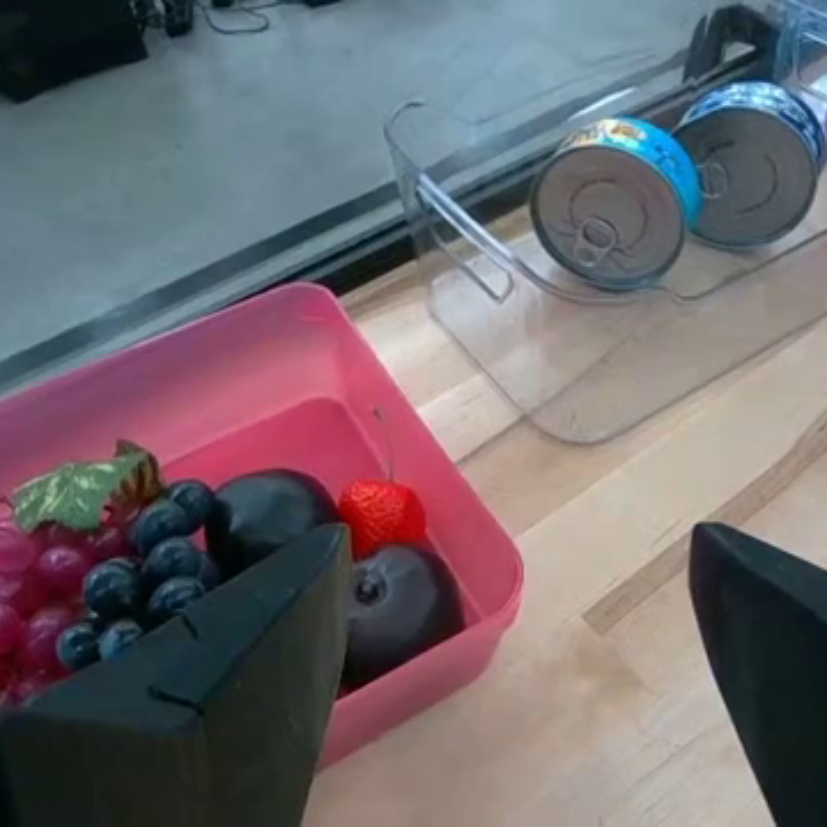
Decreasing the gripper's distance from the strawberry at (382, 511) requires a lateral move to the left.
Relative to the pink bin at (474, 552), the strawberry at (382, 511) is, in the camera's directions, 0.04 meters to the left, 0.01 meters up and 0.01 meters forward.
